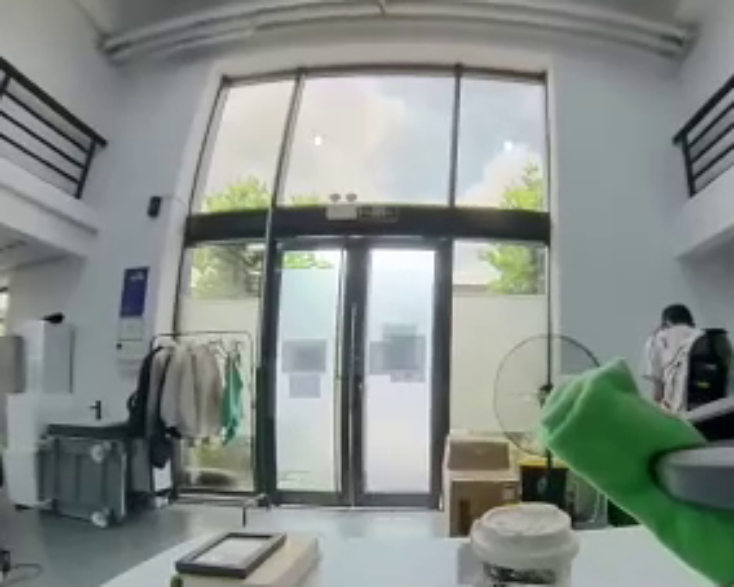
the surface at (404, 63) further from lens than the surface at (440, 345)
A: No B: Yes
B
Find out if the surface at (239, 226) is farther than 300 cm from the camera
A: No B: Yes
B
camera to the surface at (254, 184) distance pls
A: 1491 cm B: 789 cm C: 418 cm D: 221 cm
C
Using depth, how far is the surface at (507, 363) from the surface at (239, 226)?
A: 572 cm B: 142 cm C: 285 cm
C
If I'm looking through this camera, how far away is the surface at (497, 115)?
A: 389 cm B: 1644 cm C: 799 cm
A
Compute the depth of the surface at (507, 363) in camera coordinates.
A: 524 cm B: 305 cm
B
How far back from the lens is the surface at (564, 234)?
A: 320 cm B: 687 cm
A
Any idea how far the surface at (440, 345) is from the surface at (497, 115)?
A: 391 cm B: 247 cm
B
